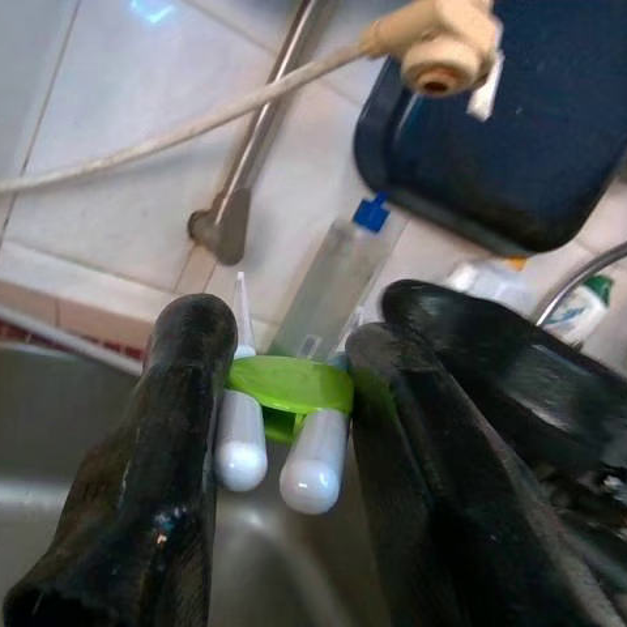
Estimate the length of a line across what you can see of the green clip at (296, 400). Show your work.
Real size ≈ 1.8 cm
Edge pixels: (250, 396), (352, 405)
Size in pixels = sqrt((352 - 250)^2 + (405 - 396)^2) = 102 px
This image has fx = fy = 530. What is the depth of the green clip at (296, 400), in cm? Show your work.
Depth = focal length * real size / size in pixels = 530 * 1.8 / 102 = 9.4 cm
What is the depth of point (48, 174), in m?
0.433
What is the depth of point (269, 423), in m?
0.094
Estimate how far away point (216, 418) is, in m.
0.080
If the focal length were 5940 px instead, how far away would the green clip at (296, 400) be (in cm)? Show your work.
Depth = focal length * real size / size in pixels = 5940 * 1.8 / 102 = 104.8 cm
